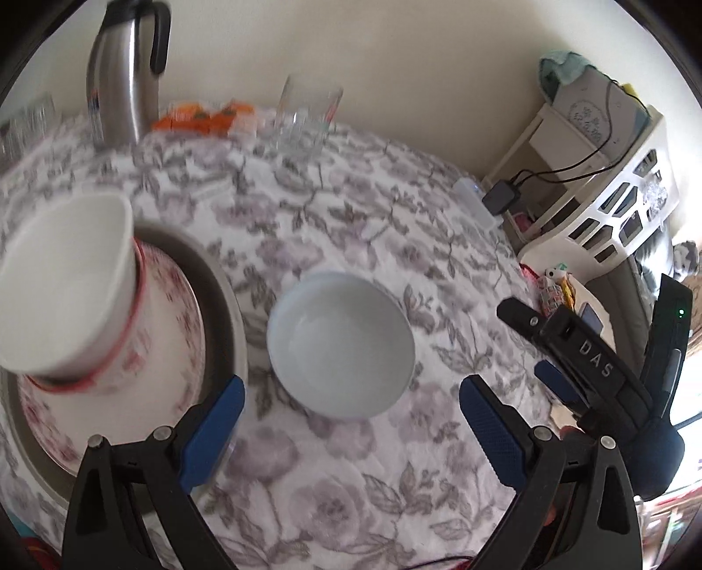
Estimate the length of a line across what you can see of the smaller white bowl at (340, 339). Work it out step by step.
True size ≈ 11.4 cm
Edges: (281, 298), (401, 394)
Size in the image = √((401 - 281)² + (394 - 298)²) = 154 px
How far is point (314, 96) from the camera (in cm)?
26.3
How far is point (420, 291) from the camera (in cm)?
31.2
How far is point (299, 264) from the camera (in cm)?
26.9
